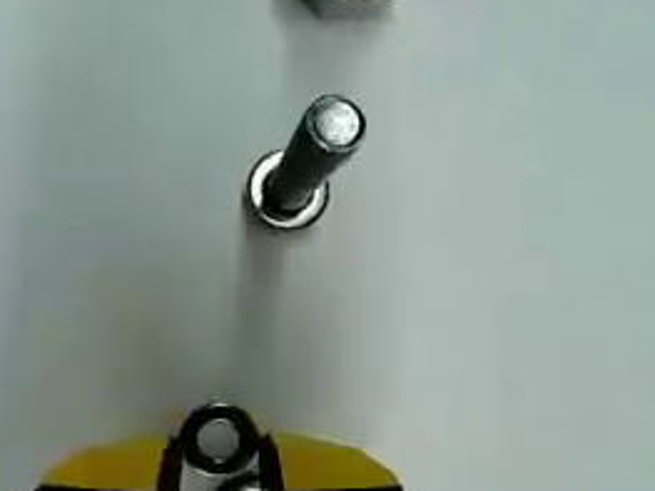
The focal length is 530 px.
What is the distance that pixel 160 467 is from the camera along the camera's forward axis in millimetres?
88

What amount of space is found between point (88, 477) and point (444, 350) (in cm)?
9.5

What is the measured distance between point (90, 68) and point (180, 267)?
0.198ft

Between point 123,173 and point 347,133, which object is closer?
point 347,133

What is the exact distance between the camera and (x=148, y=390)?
0.12 meters

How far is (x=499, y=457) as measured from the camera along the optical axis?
14.0 cm

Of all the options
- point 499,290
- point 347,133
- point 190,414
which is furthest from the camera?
point 499,290

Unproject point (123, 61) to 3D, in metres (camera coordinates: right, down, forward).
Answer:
(-0.054, -0.050, 0.128)

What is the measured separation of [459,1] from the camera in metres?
0.15

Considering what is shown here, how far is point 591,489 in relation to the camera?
147 millimetres

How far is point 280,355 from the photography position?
13.0 centimetres

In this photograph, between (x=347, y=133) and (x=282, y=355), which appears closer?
(x=347, y=133)

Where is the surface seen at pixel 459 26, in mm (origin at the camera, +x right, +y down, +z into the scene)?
(45, -67, 152)

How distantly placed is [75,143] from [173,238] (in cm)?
3.6

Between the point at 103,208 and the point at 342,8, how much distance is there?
0.09 metres

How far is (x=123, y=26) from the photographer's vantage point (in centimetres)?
13.0

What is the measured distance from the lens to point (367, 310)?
0.14 meters

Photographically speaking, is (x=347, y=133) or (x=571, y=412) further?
(x=571, y=412)

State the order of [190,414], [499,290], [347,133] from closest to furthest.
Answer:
[347,133]
[190,414]
[499,290]

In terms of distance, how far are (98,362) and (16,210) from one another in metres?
0.04

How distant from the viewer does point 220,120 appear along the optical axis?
0.435ft

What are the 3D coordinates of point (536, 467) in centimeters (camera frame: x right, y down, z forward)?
(6.8, 6.7, 14.3)

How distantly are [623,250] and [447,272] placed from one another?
7.0 cm
